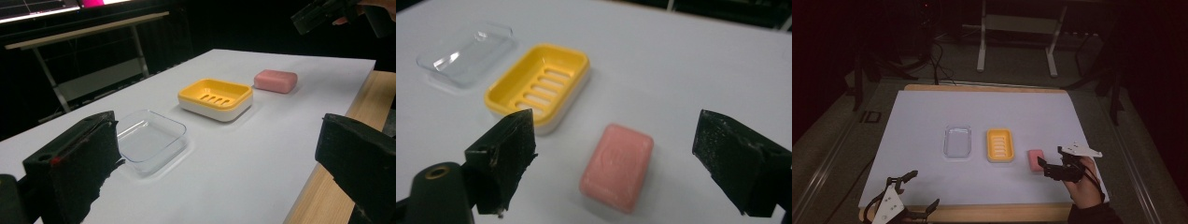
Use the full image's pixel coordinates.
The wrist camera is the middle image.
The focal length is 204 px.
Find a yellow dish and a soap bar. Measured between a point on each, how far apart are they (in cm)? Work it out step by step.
Yellow dish: pixel (538, 84), depth ≈ 28.3 cm
Soap bar: pixel (617, 165), depth ≈ 18.6 cm
Difference across the image ≈ 13.2 cm
Depth difference = 28.3 − 18.6 = 9.7 cm
Distance = √(difference across the image² + depth difference²) = √(13.2² + 9.7²) = 16.4 cm
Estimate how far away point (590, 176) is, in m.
0.182
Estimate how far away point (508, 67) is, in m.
0.324
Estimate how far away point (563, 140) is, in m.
0.239
